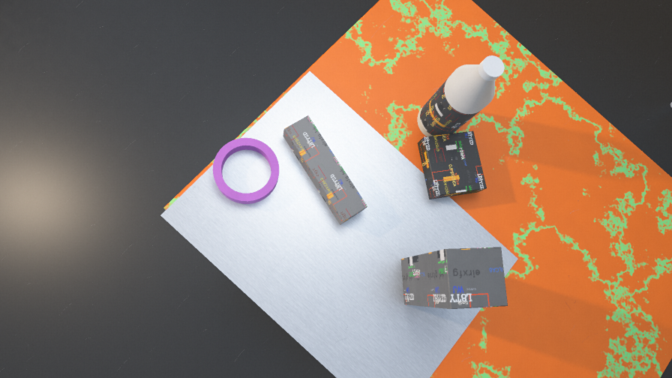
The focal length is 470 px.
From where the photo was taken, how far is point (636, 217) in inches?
33.07

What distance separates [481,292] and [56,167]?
1443 mm

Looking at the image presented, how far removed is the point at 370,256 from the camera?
2.466 ft

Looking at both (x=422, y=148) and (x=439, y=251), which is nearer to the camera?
(x=439, y=251)

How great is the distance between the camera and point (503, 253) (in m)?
0.79

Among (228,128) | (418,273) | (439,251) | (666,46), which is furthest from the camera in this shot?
(666,46)

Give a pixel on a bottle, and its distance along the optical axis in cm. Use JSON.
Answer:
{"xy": [460, 97], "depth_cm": 66.5}

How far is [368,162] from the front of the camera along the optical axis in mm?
784

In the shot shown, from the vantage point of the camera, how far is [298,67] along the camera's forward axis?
1716mm

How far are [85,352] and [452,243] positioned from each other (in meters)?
1.21

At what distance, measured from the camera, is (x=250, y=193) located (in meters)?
0.72

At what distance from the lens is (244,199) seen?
71.6 cm

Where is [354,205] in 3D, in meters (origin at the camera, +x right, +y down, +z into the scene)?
(0.028, 0.026, 0.727)

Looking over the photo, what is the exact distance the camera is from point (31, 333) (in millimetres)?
1408

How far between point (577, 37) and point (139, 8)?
1.70 metres

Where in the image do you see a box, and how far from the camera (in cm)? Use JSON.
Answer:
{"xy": [324, 169], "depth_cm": 73.1}

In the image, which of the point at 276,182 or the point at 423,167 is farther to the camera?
the point at 423,167

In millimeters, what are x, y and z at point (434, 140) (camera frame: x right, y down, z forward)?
(161, -79, 773)

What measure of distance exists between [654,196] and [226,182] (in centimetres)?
75.6
